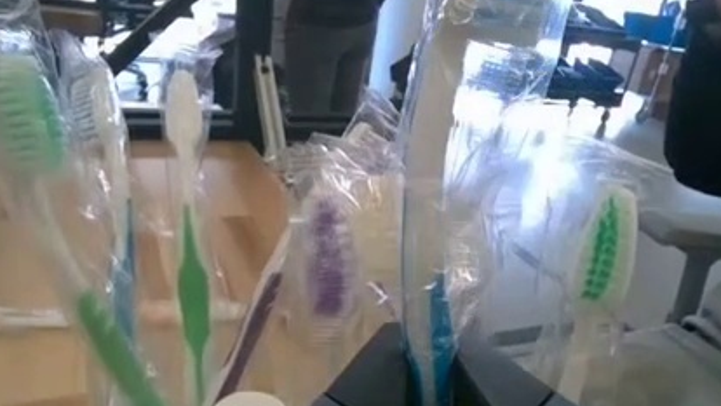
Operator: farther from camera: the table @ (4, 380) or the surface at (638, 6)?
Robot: I'd go with the surface at (638, 6).
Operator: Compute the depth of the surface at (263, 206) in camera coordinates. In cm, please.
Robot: It's roughly 54.7 cm from the lens.
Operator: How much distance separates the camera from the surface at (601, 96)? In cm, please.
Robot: I'd estimate 510.5 cm.
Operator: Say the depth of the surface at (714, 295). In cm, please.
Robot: The depth is 79.1 cm.
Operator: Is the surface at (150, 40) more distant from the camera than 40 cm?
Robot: Yep.
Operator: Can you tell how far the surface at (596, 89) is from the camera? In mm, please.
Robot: Depth: 5087 mm.
